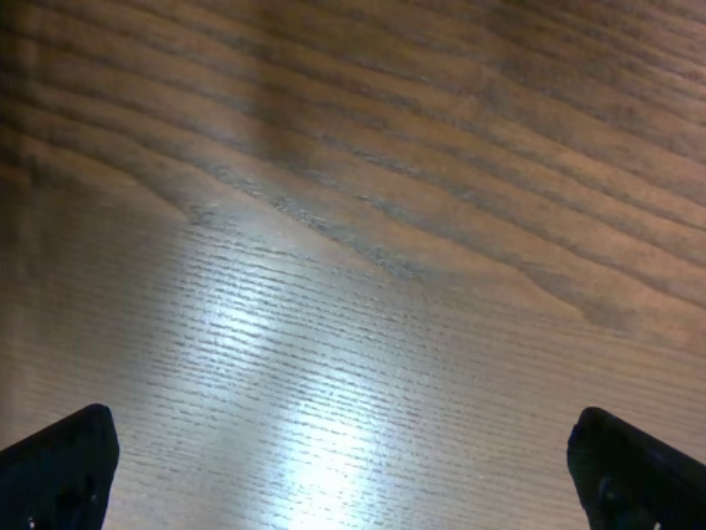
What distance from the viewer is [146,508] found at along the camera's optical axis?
21.9cm

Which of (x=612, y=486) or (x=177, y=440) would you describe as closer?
(x=612, y=486)

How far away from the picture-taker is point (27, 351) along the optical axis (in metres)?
0.19

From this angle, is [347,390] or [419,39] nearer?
[419,39]

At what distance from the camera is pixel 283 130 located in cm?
17.0

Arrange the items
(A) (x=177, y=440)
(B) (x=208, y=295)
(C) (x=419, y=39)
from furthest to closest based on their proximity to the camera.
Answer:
(A) (x=177, y=440)
(B) (x=208, y=295)
(C) (x=419, y=39)

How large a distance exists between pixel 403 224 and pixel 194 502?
0.527 ft

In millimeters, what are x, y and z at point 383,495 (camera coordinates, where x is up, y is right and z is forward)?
(-106, 14, 219)

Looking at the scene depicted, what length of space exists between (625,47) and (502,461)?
0.17 metres

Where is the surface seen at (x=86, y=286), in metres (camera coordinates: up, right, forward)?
(-0.009, -0.107, 0.186)

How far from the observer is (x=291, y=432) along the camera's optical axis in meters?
0.21

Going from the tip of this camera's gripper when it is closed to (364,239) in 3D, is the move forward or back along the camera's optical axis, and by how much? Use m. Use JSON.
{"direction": "forward", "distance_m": 0.088}

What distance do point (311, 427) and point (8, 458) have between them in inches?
5.82

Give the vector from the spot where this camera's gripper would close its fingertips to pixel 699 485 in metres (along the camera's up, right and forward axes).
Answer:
(0.004, 0.050, -0.030)

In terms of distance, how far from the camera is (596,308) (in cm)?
19.3

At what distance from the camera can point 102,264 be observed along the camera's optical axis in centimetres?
18.4

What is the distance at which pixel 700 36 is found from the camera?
16.4 centimetres

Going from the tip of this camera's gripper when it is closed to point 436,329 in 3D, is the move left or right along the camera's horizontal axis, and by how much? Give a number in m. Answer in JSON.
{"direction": "right", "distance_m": 0.037}

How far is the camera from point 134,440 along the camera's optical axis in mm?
208

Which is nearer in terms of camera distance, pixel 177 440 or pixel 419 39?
pixel 419 39

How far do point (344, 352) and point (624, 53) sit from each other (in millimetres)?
149

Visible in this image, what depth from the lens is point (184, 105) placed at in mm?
167

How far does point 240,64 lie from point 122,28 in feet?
0.14

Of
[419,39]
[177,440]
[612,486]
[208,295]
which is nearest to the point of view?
[612,486]

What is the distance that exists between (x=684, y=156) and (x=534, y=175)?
0.06 m

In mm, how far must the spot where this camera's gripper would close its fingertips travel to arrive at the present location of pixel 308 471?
134

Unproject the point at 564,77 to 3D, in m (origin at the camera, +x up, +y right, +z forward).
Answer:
(0.065, 0.073, 0.167)
